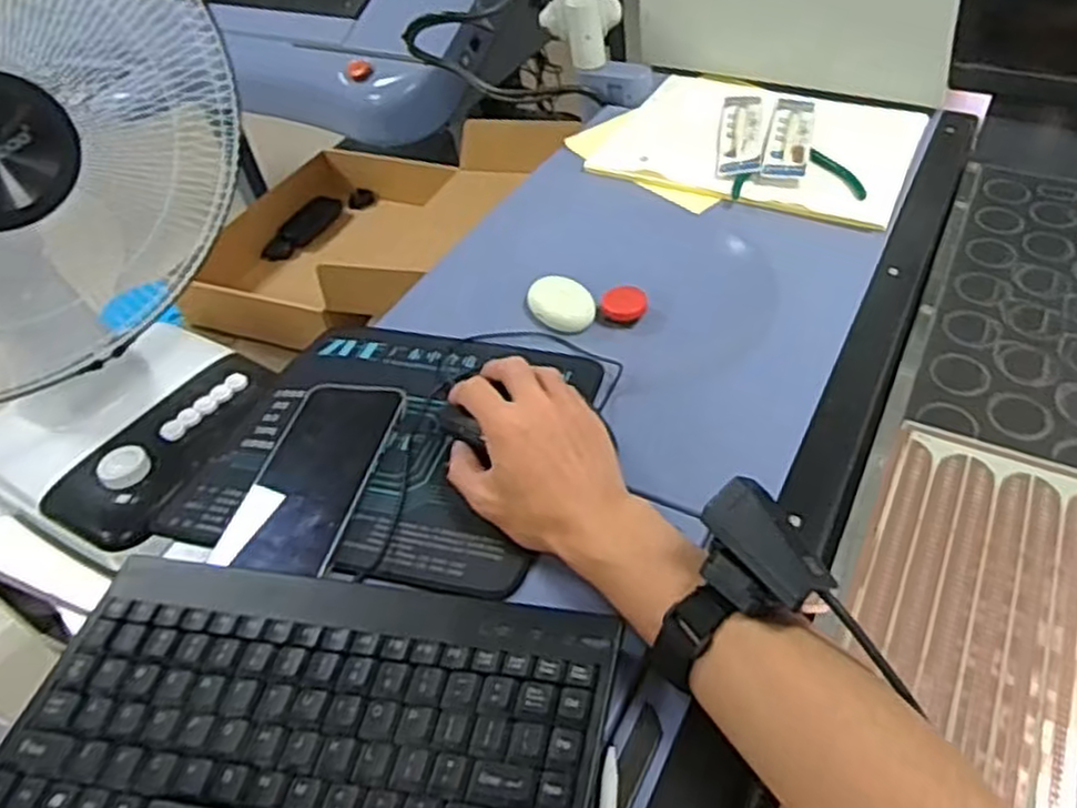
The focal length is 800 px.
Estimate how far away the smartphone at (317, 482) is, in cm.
53.2
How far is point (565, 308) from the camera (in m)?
0.69
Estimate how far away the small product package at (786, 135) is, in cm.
84.7
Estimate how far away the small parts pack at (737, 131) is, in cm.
85.8
